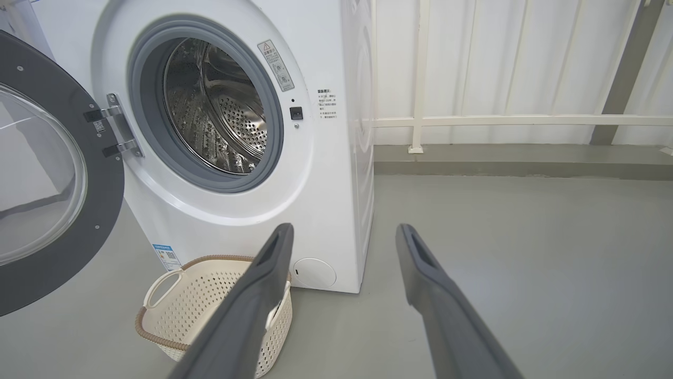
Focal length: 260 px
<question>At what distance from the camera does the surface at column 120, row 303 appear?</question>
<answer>701 millimetres</answer>
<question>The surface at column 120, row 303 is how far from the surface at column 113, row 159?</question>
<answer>441 millimetres</answer>
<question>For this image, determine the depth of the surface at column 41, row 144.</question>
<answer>429 millimetres</answer>
